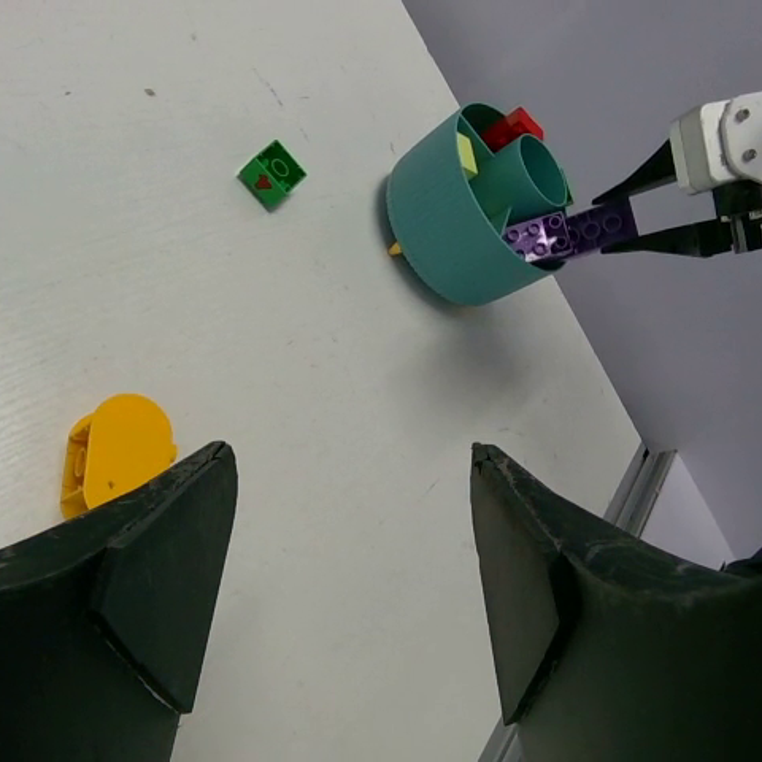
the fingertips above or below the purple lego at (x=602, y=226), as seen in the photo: below
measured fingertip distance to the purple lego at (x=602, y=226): 387mm
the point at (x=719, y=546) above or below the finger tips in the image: below
